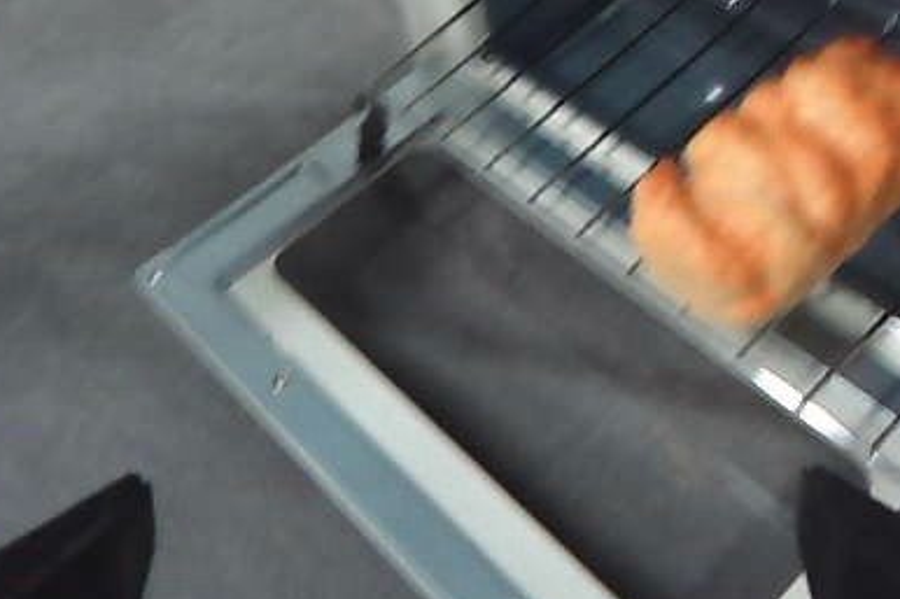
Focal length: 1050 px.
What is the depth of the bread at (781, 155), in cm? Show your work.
Real span: about 5.5 cm
Opposite edges: (740, 105), (857, 247)
Span in pixels = sqrt((857 - 740)^2 + (247 - 105)^2) = 184 px
Distance = focal length * real span / span in pixels = 1050 * 5.5 / 184 = 31.4 cm
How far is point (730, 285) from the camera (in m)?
0.296
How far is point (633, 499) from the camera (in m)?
0.380
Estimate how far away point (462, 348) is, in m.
0.425
